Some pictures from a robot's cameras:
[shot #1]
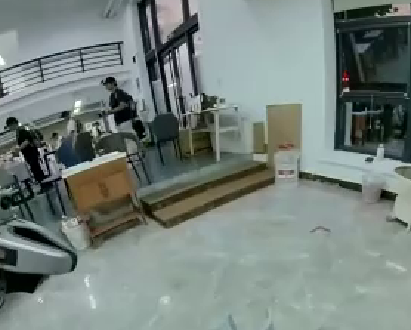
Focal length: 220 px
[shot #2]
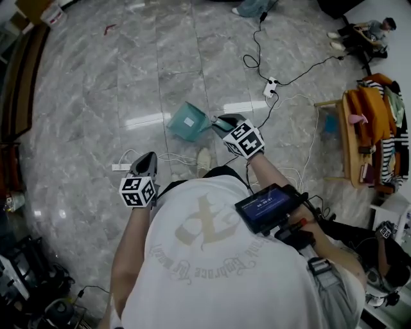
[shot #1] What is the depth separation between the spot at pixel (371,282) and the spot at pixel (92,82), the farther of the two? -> about 19.5 feet
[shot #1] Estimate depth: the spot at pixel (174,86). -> about 18.9 feet
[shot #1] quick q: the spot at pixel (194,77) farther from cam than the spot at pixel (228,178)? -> yes
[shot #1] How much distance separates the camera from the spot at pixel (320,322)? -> about 2.6 feet
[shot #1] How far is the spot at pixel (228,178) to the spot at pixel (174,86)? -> about 12.2 feet
